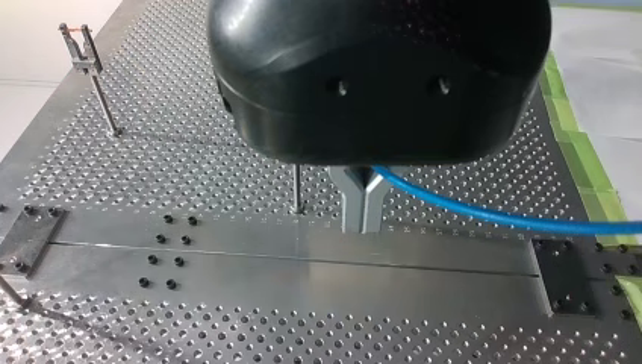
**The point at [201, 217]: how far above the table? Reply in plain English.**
The point at [201, 217] is 0 millimeters above the table.

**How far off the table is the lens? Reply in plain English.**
The lens's height over the table is 457 millimeters.

